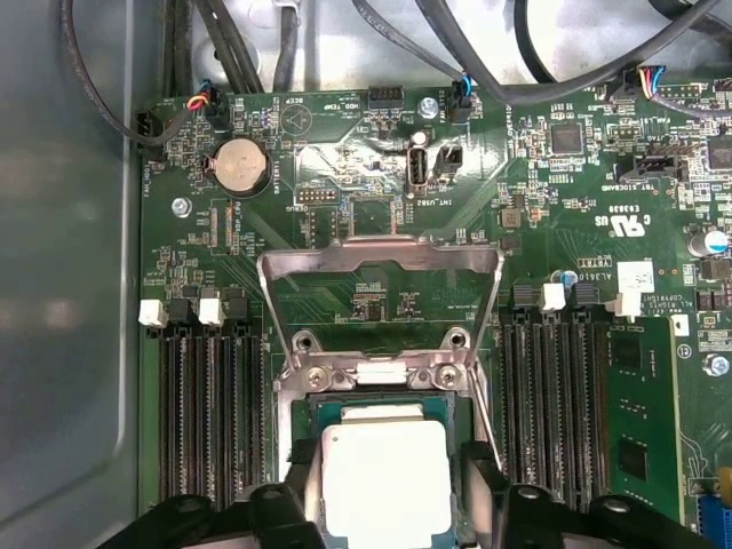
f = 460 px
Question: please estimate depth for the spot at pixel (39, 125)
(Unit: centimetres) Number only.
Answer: 12.5

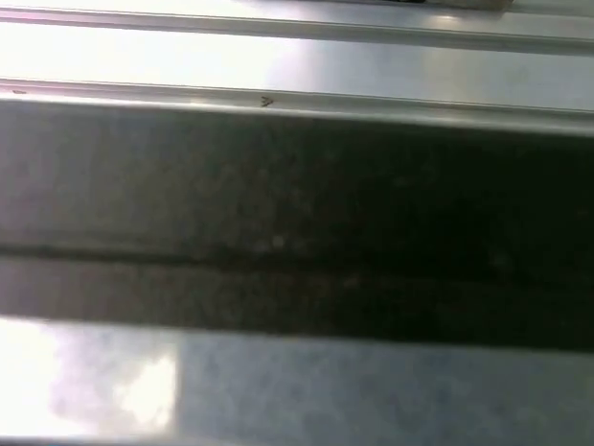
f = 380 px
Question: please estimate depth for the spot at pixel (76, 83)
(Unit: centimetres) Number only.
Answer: 20.0

